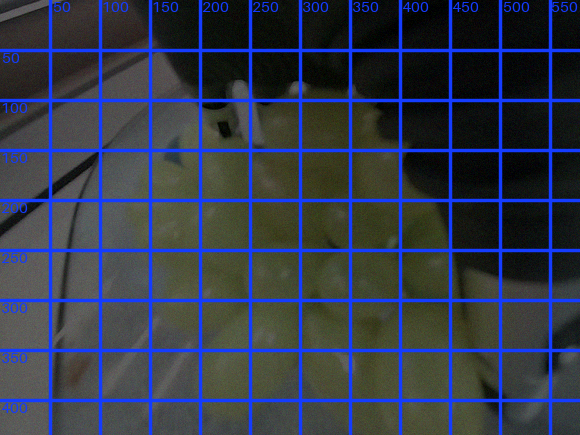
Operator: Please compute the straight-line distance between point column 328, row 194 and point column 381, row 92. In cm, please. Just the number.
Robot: 4.8
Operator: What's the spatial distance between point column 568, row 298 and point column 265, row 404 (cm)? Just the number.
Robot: 23.2
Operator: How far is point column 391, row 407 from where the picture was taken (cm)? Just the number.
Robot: 8.9
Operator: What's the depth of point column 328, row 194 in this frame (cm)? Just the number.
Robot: 10.0
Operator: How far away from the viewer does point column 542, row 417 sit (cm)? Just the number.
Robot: 15.1
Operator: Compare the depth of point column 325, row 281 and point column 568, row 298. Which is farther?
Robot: point column 325, row 281
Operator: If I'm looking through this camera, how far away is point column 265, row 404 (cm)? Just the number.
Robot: 23.2
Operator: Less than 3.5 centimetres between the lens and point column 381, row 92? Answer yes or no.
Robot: no
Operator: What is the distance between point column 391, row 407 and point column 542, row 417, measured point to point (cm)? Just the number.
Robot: 12.9
